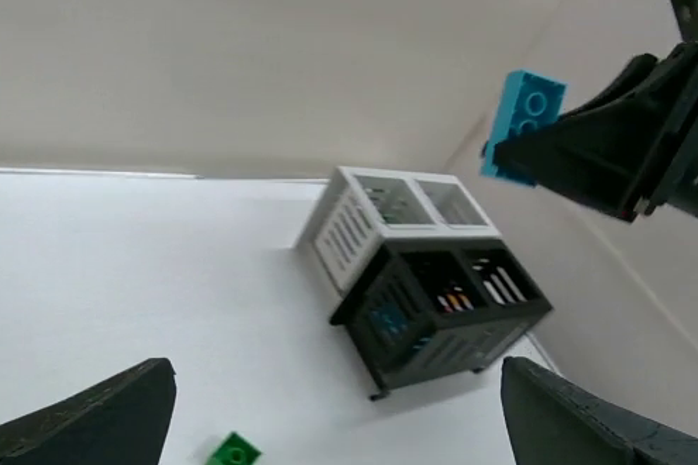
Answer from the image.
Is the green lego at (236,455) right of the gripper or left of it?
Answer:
left
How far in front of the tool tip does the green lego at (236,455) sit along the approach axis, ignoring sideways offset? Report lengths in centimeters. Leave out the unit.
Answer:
11.1
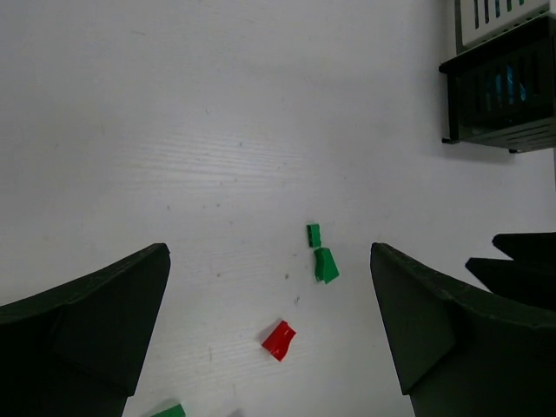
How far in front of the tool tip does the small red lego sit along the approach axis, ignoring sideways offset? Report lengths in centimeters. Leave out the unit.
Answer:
2.7
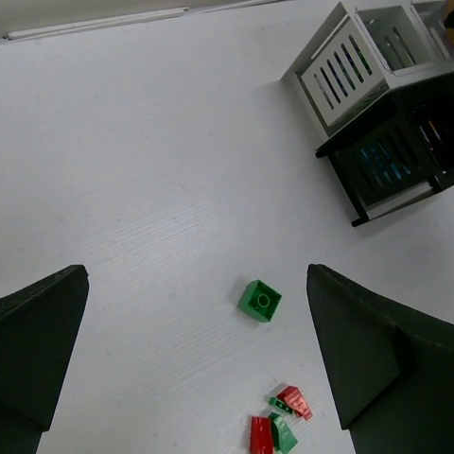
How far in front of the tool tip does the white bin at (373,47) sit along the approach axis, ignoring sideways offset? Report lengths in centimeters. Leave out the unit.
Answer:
29.6
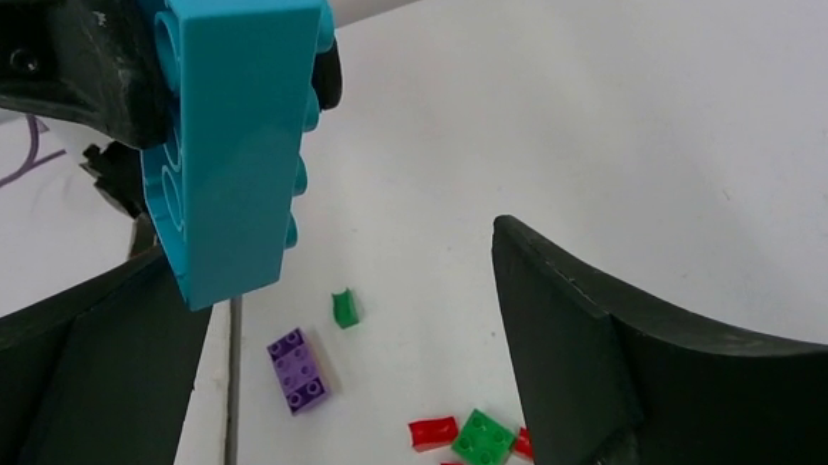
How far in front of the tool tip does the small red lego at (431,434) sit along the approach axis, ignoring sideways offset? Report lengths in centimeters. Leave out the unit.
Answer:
2.1
